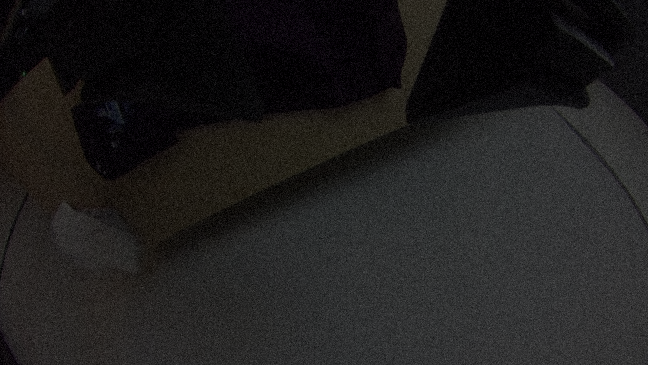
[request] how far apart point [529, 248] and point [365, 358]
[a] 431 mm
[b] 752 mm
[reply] [a] 431 mm
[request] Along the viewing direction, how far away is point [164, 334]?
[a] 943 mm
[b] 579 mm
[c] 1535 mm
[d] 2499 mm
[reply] [b] 579 mm
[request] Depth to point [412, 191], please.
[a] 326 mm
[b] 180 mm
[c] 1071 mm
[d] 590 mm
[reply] [d] 590 mm
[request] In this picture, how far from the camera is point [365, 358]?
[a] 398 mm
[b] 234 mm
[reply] [a] 398 mm
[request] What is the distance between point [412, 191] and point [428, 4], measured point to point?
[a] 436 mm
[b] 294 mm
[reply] [a] 436 mm
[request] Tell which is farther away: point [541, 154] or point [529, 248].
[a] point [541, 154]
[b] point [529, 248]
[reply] [a] point [541, 154]
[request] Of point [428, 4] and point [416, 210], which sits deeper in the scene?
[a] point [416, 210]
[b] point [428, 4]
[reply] [a] point [416, 210]
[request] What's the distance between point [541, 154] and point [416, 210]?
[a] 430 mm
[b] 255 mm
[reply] [a] 430 mm
